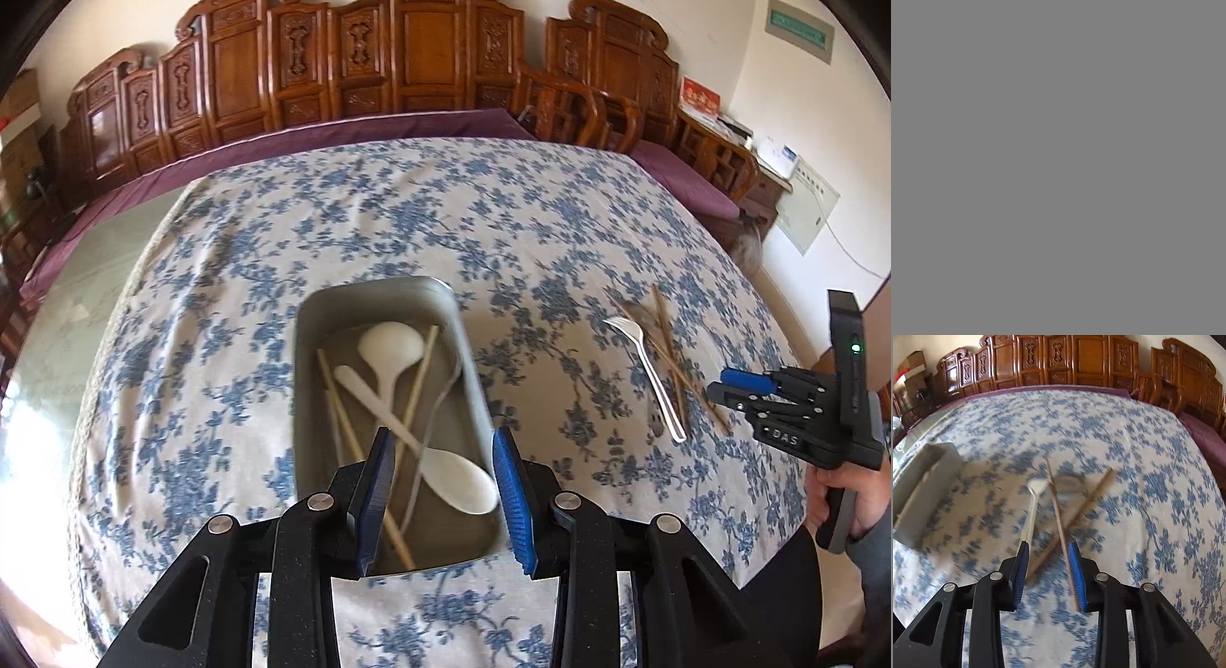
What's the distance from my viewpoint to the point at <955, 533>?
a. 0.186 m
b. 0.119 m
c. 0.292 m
a
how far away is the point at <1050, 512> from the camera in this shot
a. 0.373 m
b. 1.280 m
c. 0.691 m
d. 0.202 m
d
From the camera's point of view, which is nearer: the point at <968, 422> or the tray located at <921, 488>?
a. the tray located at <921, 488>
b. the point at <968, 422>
a
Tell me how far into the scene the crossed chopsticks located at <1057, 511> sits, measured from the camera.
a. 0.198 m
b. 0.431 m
a
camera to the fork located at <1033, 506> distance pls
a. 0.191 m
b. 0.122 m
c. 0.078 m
a
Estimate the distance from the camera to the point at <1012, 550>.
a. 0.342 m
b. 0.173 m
b
